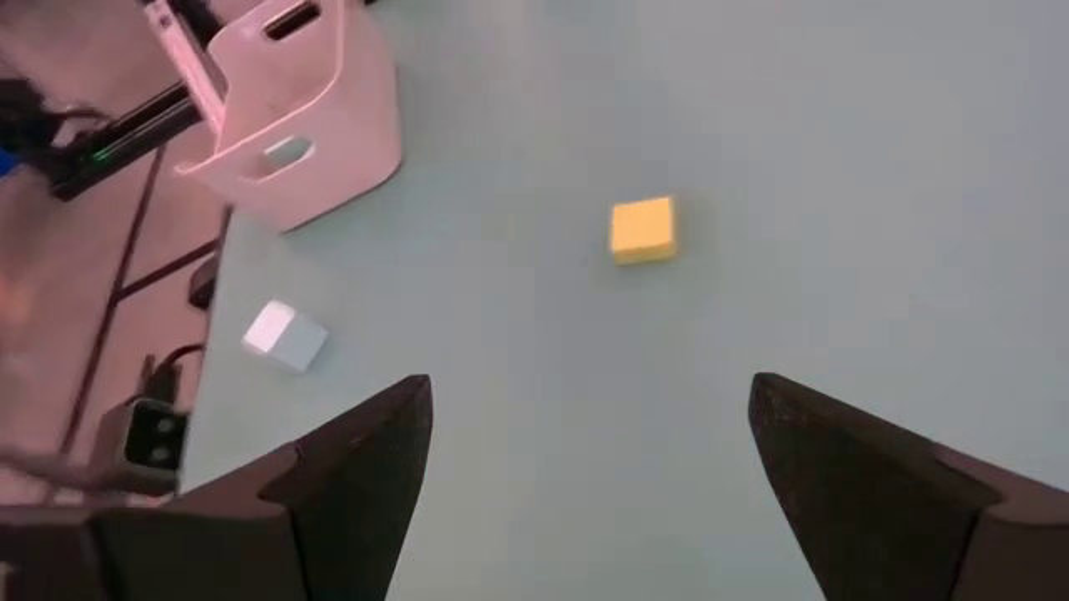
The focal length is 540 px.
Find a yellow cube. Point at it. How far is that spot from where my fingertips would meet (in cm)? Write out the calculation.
Where the fingertips would meet: pixel (588, 394), depth ~ 10.9 cm
Yellow cube: pixel (643, 219), depth ~ 26.8 cm
Forward = object depth - fingertip depth = 26.8 - 10.9 = 15.9 cm
Right of the fingertips ~ 4.3 cm
Down from the fingertips ~ -6.0 cm
Straight-line distance = sqrt(forward**2 + right**2 + down**2) = sqrt(15.9**2 + 4.3**2 + (-6.0)**2) = 17.5 cm
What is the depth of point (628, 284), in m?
0.271
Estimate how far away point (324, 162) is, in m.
0.363
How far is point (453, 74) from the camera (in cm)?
42.6
